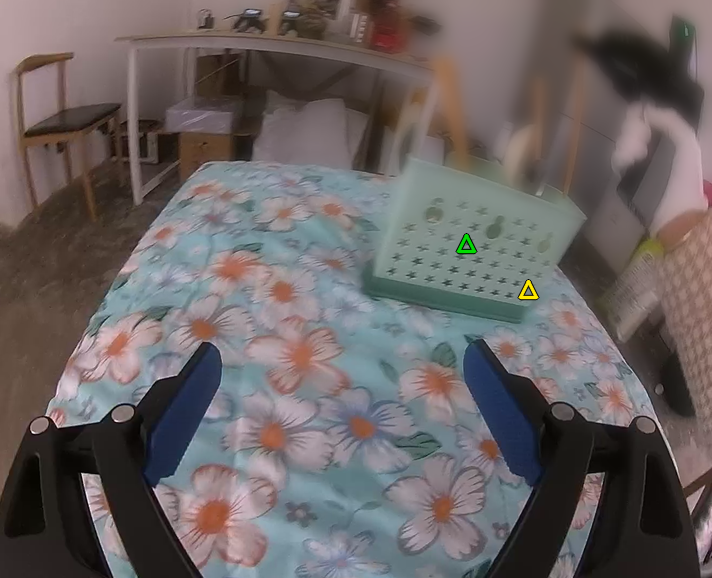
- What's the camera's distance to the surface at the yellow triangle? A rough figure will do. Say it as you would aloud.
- thirty-two centimetres
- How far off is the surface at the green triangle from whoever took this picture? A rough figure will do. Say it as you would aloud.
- twenty-nine centimetres
